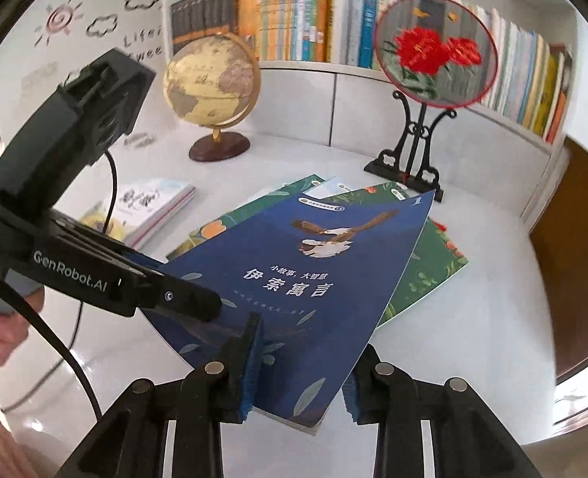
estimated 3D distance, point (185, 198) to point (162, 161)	20.8 centimetres
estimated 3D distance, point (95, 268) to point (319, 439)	19.2 centimetres
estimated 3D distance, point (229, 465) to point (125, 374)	13.2 centimetres
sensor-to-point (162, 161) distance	48.7 centimetres
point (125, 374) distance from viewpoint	17.4 centimetres
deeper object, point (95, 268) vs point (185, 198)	point (185, 198)
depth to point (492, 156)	35.8 centimetres
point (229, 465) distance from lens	12.9 centimetres
